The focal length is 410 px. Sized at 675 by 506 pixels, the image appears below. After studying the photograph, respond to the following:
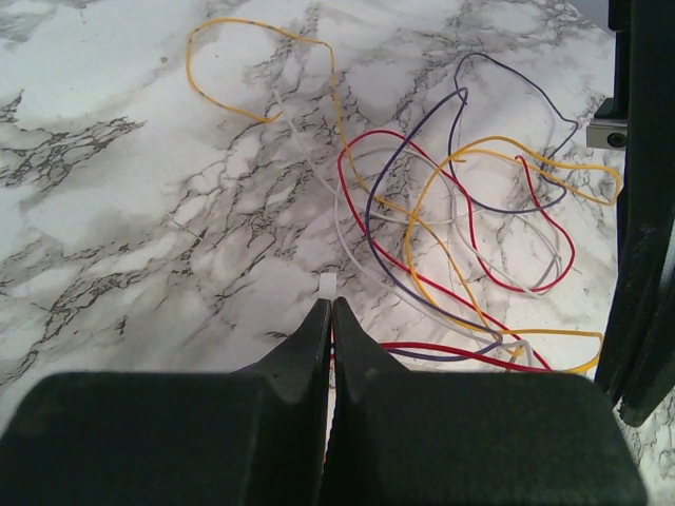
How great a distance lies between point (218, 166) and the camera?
220 mm

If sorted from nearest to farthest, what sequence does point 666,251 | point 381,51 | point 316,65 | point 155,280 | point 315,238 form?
point 666,251
point 155,280
point 315,238
point 316,65
point 381,51

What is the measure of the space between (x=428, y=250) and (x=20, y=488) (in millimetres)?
221

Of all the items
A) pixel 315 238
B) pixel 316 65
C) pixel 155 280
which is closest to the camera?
pixel 155 280

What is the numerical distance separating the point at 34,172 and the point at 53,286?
0.06 metres

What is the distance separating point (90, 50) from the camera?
0.767ft

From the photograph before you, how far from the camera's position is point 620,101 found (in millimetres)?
131

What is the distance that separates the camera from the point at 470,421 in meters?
0.03

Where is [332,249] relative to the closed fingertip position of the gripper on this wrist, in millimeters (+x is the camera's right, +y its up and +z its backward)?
(4, 21, -66)

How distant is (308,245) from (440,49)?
251 mm

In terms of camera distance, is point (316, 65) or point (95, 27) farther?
point (316, 65)

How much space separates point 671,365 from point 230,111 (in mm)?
233

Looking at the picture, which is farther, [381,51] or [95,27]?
[381,51]

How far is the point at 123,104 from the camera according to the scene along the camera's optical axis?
8.72 inches

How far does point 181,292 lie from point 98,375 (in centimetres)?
15.3

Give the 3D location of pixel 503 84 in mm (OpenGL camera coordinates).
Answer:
(147, 150, -361)

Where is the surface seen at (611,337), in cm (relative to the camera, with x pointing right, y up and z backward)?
(6.1, -1.9, -9.2)

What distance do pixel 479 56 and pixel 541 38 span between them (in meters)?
0.12

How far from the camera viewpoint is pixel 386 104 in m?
0.29

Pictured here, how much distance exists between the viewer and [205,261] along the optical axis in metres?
0.19

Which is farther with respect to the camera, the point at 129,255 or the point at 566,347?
the point at 566,347

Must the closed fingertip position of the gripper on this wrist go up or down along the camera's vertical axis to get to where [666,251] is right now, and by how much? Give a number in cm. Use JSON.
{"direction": "up", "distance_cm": 1.9}

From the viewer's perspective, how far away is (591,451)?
0.03m

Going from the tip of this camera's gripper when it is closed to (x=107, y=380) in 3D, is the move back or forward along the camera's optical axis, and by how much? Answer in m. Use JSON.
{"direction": "back", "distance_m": 0.116}

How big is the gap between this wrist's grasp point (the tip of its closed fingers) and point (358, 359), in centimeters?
6.2

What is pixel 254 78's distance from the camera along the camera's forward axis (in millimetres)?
265

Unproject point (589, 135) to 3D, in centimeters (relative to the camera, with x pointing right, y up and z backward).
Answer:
(9.0, 4.3, -14.6)
